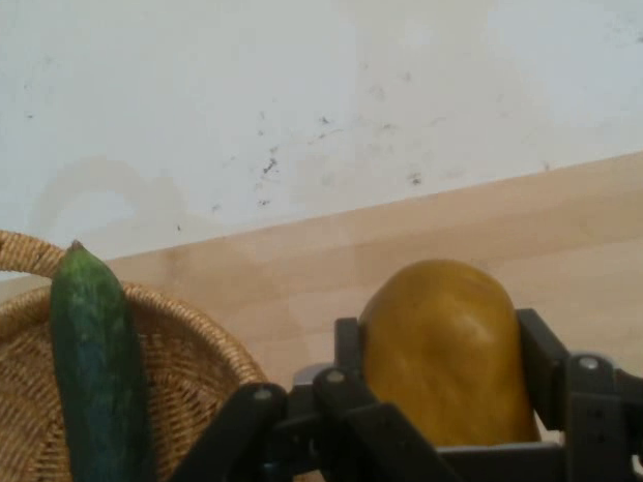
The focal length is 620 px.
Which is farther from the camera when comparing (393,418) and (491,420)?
(491,420)

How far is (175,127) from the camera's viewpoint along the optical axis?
45.9cm

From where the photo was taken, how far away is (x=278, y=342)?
0.366 meters

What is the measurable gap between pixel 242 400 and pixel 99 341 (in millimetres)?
181

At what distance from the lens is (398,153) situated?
392 mm

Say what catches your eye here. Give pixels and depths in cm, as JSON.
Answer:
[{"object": "board", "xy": [404, 253], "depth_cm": 35.8}, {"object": "dark green cucumber", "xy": [93, 378], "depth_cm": 28.7}, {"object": "mango", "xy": [446, 351], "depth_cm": 16.2}]

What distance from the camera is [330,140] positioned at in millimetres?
412

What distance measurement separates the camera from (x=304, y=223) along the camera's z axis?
1.270ft

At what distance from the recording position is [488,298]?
0.564 ft

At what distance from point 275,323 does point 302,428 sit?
0.244 m

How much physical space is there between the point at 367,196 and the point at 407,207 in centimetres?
3.2

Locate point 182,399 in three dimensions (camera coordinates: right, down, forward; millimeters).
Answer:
(-80, 92, 362)

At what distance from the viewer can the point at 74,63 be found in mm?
511

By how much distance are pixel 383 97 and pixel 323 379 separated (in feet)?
0.993

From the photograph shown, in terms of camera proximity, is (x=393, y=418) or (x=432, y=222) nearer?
(x=393, y=418)

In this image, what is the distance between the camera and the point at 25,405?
1.263 ft

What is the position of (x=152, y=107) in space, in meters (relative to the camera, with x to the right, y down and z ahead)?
(-0.126, -0.100, 0.471)

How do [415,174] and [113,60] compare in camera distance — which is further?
[113,60]
